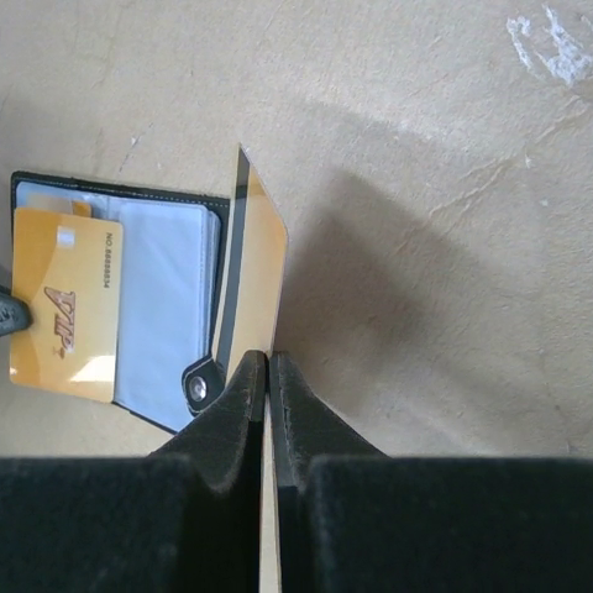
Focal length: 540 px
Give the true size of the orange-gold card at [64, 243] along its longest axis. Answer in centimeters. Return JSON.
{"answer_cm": 8}
